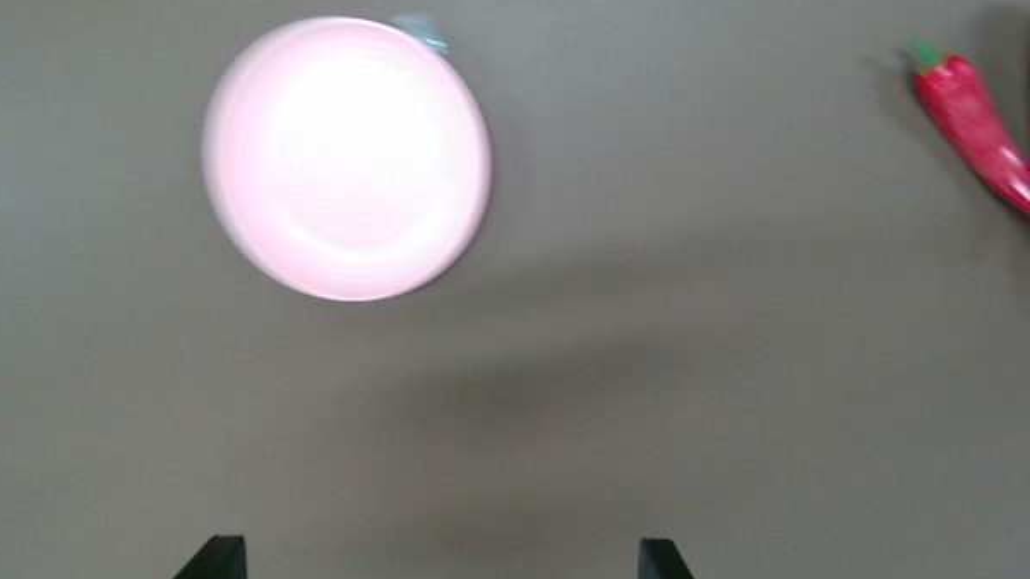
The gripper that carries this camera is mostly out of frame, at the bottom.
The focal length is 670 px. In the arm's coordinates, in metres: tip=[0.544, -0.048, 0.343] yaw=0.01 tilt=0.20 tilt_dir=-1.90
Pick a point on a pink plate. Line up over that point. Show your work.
Pink plate: pixel (345, 158)
Where the gripper would land: (503, 259)
Offset right in the image ≈ -0.114 m
Offset up in the image ≈ 0.077 m
Image right, in the arm's axes = (cos(yaw), sin(yaw)) = (cos(0.01), sin(0.01)) = (1.000, 0.010)
Image up, in the arm's axes = (-sin(yaw), cos(yaw)) = (-0.010, 1.000)
Move = offset right · image right + offset up · image up = -0.114 · (1.000, 0.010) + 0.077 · (-0.010, 1.000) = (-0.115, 0.076) m
New position = tip + move = (0.544, -0.048) + (-0.115, 0.076) = (0.429, 0.028) m
Distance to move = √((-0.115)² + 0.076²) = 0.138 m
Lined up before moving (within 0.02 m)? 0.138 ≥ 0.02, so no
